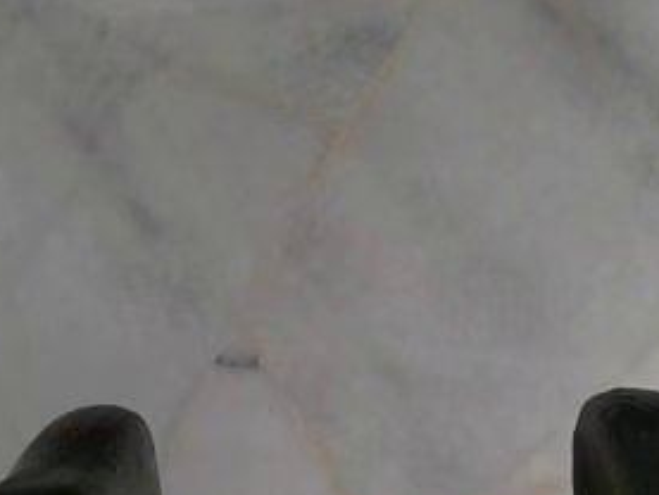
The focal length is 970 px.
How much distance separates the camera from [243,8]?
0.757 m

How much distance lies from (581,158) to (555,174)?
0.072 feet

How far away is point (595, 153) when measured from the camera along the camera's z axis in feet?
2.334

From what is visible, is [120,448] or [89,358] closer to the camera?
[120,448]

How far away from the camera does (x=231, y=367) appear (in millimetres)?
685

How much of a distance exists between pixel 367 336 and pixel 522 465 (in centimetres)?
13.8

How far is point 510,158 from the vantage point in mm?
713

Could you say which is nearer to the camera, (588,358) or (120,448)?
(120,448)

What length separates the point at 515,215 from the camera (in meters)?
0.702

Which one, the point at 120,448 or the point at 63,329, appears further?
the point at 63,329

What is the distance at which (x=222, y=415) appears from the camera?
67.6cm

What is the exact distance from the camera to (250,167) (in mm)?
723

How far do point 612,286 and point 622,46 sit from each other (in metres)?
0.179

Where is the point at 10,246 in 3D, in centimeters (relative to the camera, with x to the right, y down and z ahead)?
(-24.1, 0.0, 72.1)

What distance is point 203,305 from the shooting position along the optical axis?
69.8 centimetres

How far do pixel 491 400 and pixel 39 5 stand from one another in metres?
0.468

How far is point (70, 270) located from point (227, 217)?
0.407 ft

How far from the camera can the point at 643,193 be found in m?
0.702

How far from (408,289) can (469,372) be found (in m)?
0.073

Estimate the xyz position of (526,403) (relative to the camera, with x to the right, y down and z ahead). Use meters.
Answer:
(0.136, 0.109, 0.666)

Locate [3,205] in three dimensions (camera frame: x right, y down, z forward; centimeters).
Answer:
(-24.9, -3.1, 73.1)
